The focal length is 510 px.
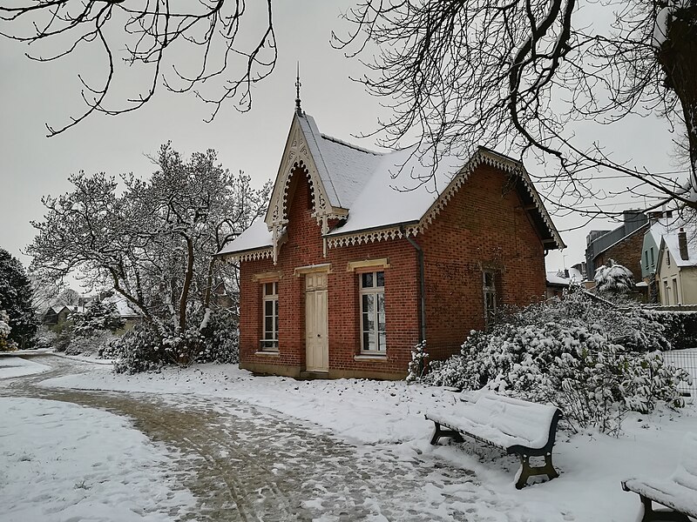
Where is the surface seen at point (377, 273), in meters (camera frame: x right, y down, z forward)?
(0.81, 0.35, 14.21)

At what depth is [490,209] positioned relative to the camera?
625 inches

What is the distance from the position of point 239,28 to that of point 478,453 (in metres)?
5.91

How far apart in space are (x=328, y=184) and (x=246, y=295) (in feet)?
18.0

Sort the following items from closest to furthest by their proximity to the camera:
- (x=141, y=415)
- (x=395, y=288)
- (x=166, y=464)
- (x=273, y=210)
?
1. (x=166, y=464)
2. (x=141, y=415)
3. (x=395, y=288)
4. (x=273, y=210)

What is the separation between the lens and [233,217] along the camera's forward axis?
2320 cm

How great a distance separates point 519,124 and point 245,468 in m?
5.62

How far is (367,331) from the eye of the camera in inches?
564

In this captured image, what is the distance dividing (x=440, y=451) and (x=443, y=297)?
6.81m

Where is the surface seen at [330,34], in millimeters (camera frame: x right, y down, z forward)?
(-205, -2600, 5883)

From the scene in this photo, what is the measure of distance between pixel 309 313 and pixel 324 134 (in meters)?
6.05

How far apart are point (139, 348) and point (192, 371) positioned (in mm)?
3046

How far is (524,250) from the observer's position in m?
17.3

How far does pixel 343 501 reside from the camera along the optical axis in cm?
541

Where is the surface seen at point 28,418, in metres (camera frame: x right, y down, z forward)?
(-6.09, 2.99, 9.77)

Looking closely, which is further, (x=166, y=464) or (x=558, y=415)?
(x=166, y=464)

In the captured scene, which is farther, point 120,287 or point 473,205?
point 120,287

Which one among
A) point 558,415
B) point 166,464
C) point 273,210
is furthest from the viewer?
point 273,210

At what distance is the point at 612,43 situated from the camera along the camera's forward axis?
5926mm

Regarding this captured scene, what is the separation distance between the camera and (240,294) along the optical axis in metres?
18.2

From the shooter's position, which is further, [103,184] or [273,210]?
[103,184]

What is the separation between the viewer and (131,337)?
20.8 m

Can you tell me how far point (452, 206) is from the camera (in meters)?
14.4
